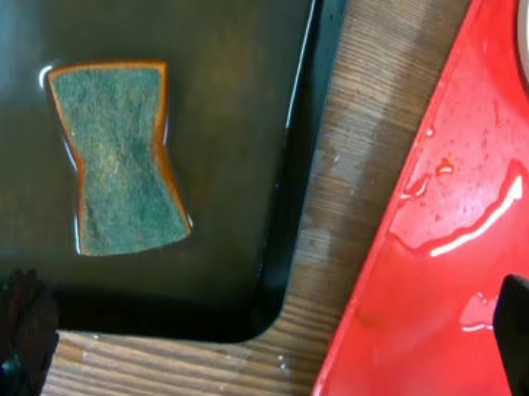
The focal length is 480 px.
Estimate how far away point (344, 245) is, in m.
0.292
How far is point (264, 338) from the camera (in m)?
0.284
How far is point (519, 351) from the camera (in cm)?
8.5
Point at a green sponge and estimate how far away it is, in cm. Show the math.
Position in the image: (110, 95)
Opposite edges: (105, 63), (134, 250)
Size in pixels = √((134 − 105)² + (250 − 63)²) = 189 px
Physical size ≈ 9.2 cm
Depth = focal length × physical size ÷ size in pixels = 480 × 9.2 ÷ 189 = 23.4 cm
